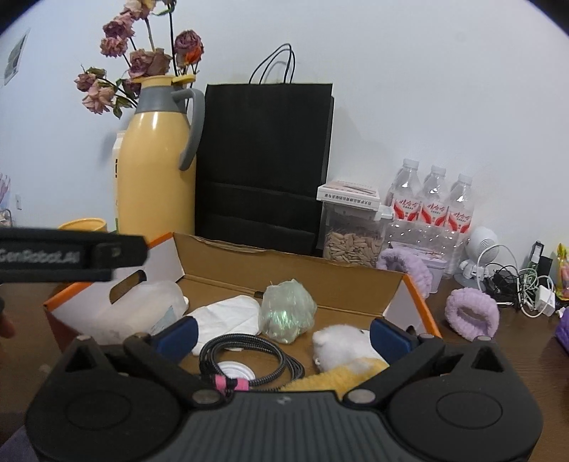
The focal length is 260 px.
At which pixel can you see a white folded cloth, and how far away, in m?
(227, 312), 0.297 m

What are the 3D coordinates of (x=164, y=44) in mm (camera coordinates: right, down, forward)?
(-334, -586, 494)

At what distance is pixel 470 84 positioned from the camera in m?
0.38

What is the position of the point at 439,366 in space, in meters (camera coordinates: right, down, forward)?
(0.054, 0.038, 0.075)

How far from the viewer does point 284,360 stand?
22.6 centimetres

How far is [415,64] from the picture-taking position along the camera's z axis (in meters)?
0.40

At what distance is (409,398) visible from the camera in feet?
0.17

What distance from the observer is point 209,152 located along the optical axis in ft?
1.57

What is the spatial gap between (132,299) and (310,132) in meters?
0.36

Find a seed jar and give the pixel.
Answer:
[352,237]

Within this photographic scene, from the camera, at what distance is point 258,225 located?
0.49m

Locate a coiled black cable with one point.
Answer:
[249,359]

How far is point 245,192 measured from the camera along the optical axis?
0.48m

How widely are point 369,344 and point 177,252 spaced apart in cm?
28.9

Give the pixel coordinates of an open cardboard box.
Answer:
(285,273)

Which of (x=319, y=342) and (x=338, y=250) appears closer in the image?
(x=319, y=342)

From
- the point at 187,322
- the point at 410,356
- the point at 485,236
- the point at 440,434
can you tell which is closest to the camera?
the point at 440,434

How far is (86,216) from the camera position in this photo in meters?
0.75

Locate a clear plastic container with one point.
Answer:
(143, 309)

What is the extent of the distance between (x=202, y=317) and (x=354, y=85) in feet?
1.70

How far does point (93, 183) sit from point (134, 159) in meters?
0.57

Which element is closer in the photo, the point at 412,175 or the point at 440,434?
the point at 440,434
